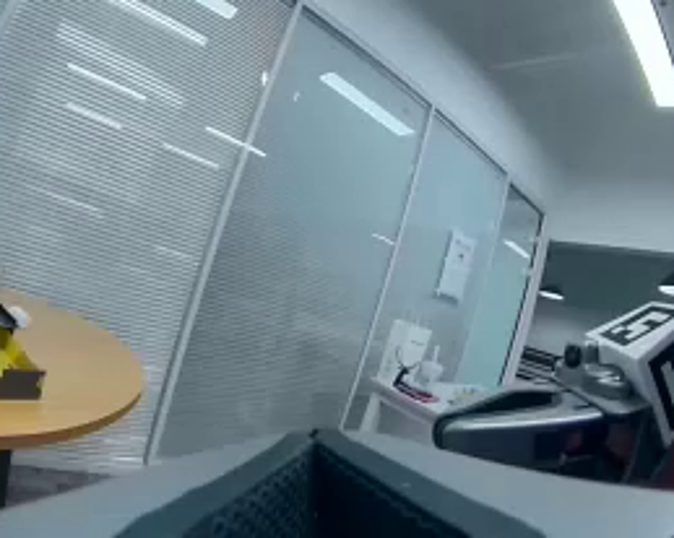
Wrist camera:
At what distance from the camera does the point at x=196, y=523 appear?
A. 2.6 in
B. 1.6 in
A. 2.6 in
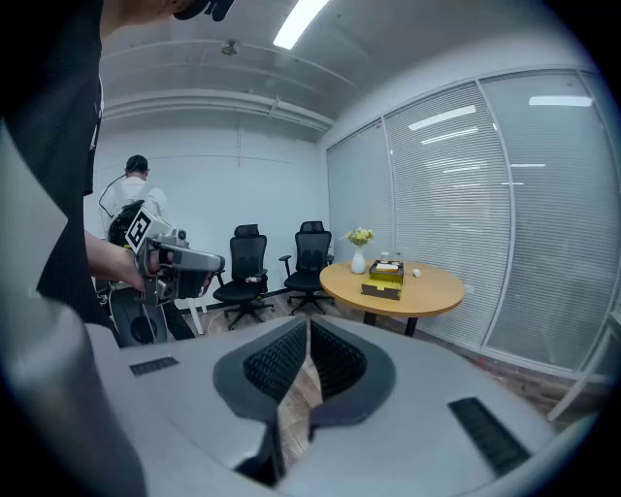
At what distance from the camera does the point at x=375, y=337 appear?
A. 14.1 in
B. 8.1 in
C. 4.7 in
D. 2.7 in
D. 2.7 in
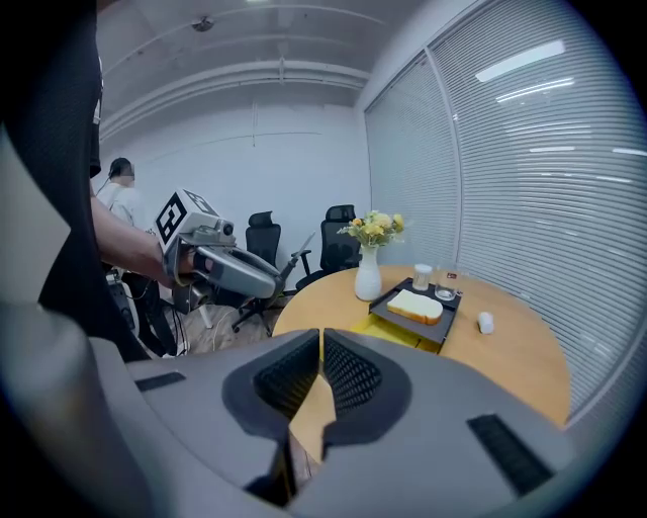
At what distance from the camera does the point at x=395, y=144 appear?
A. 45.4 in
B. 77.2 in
A. 45.4 in
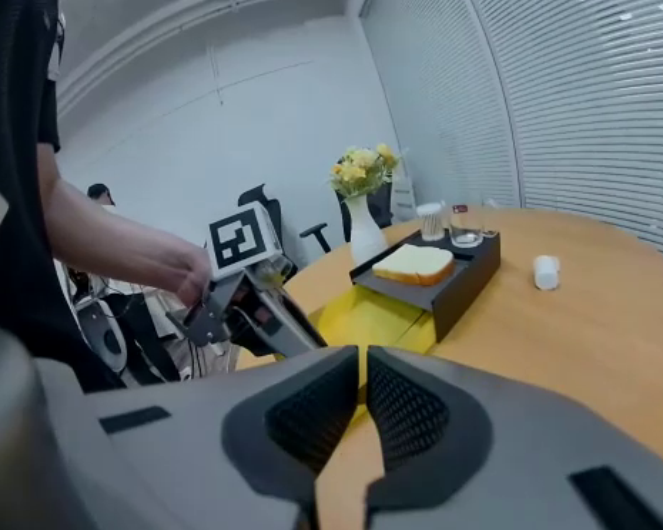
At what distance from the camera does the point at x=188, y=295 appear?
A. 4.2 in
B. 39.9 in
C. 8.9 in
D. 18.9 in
C. 8.9 in
